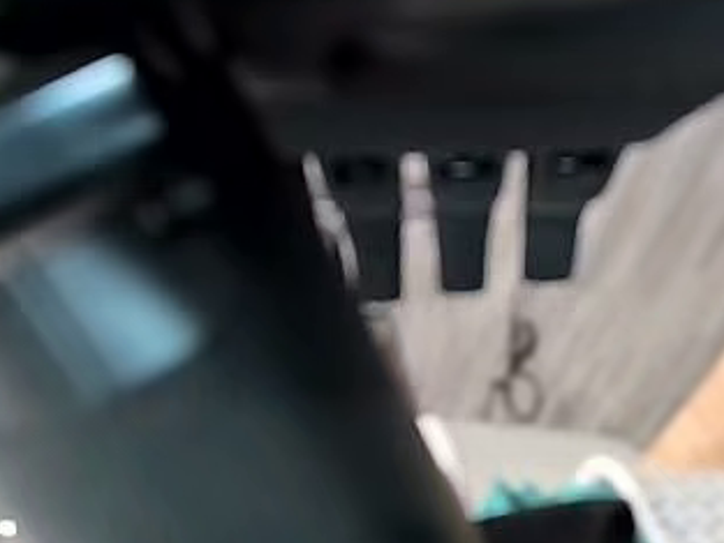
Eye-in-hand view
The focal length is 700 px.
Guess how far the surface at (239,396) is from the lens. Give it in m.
0.059
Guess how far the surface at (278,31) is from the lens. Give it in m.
0.059
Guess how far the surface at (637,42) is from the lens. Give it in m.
0.058
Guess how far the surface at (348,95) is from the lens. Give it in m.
0.067
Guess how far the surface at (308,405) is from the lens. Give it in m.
0.062
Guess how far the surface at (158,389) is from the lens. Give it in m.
0.057
